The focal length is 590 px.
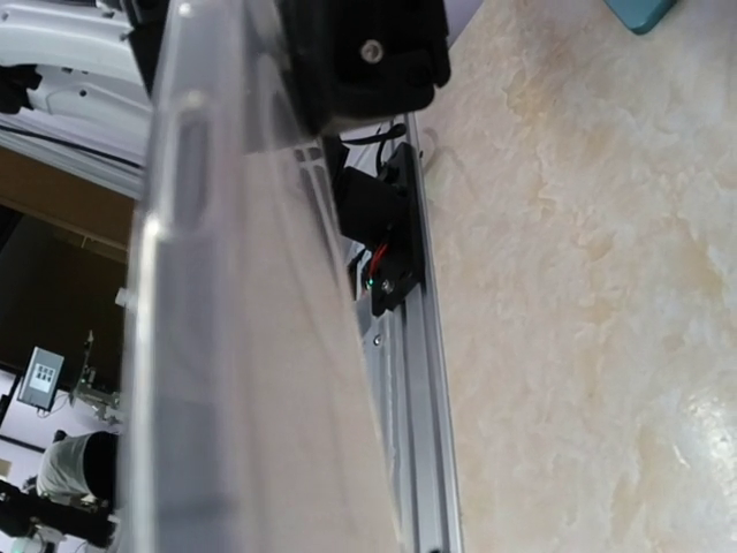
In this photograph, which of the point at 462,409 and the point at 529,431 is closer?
the point at 529,431

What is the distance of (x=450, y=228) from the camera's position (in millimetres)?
467

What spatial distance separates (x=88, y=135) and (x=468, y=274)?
1.884 feet

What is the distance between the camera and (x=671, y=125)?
0.28 meters

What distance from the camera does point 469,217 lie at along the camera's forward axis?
1.460 ft

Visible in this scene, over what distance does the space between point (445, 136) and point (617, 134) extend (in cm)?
24.3

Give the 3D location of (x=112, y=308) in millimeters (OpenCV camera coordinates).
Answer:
(-1789, 224, 4001)

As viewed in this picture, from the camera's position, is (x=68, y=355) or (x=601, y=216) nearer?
(x=601, y=216)

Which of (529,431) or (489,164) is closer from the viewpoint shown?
(529,431)

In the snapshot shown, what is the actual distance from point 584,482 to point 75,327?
4104mm

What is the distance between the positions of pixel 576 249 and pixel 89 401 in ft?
12.24

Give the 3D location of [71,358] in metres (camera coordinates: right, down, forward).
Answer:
(-1.938, 0.547, 3.654)

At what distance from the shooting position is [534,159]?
387 mm

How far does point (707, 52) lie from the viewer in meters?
0.27

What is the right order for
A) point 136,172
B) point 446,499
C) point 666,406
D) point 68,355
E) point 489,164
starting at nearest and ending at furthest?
1. point 666,406
2. point 446,499
3. point 489,164
4. point 136,172
5. point 68,355

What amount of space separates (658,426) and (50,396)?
3.96 meters

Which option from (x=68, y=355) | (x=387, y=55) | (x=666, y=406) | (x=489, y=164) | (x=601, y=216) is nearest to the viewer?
(x=387, y=55)

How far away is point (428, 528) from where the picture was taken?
1.126 ft

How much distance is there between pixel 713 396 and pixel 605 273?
96 mm

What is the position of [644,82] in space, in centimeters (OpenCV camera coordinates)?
(16.0, -11.0, 30.5)

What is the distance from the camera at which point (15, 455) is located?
140.65 inches

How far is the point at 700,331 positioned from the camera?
8.78 inches

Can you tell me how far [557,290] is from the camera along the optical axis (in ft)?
1.05
